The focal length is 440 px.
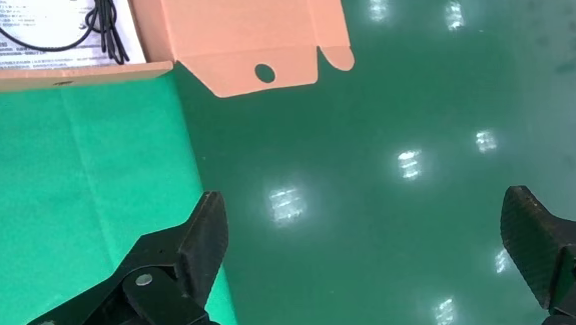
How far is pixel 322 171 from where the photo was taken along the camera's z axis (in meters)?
0.60

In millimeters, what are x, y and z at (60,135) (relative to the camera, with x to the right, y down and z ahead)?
(-200, -24, 412)

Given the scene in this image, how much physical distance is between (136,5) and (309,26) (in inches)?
9.29

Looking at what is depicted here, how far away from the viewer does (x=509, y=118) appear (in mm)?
1023

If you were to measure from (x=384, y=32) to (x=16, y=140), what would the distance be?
1.837 ft

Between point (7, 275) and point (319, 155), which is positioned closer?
point (7, 275)

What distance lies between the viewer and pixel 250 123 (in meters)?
0.54

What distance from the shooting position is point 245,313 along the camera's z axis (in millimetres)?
502

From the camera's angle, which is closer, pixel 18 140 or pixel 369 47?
pixel 18 140

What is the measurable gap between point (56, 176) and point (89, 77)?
0.09m

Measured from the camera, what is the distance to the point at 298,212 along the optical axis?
0.57 metres

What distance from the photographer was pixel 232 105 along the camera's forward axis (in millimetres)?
528

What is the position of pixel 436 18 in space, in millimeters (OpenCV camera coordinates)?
(297, -289, 855)

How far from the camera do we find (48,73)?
0.39 m

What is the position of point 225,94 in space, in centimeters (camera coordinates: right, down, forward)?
(-7.0, -7.8, 51.6)

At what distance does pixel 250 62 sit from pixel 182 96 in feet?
0.33

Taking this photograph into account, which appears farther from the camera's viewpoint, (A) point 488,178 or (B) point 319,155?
(A) point 488,178

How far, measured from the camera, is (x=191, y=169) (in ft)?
1.59

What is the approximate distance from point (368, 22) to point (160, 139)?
41.2cm

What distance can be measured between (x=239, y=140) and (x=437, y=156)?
1.408 feet

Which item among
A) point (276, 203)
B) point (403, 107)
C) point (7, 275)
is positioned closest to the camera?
point (7, 275)

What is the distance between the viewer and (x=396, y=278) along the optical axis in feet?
2.22

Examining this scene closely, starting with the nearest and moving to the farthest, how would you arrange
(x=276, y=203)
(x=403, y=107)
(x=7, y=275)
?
(x=7, y=275) < (x=276, y=203) < (x=403, y=107)
